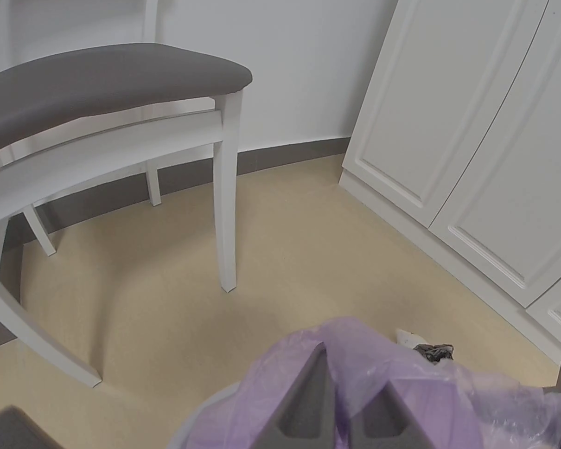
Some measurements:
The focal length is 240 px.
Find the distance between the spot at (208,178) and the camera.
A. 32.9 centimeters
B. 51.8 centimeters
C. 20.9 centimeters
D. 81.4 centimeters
D

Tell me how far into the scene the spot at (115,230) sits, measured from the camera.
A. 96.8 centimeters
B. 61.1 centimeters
B

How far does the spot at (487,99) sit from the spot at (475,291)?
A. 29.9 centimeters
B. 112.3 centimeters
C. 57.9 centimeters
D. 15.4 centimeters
C

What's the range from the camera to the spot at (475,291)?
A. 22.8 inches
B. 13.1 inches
A

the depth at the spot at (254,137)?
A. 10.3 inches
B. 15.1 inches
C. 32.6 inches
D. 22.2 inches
C

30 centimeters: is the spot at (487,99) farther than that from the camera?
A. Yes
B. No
A

